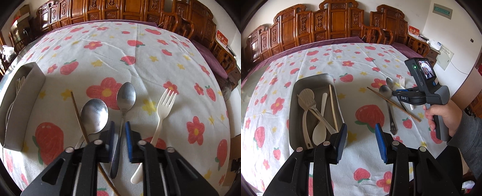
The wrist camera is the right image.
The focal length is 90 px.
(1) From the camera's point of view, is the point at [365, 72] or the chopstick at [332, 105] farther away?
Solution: The point at [365, 72].
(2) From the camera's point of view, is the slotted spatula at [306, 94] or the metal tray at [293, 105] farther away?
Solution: The slotted spatula.
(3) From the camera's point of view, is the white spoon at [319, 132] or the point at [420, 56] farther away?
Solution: The point at [420, 56].
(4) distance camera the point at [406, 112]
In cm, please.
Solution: 26.8 centimeters.
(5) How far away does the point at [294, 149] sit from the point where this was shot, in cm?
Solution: It's 12.5 centimeters away.
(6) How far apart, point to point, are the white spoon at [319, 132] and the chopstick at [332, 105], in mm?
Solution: I'd say 81 millimeters.
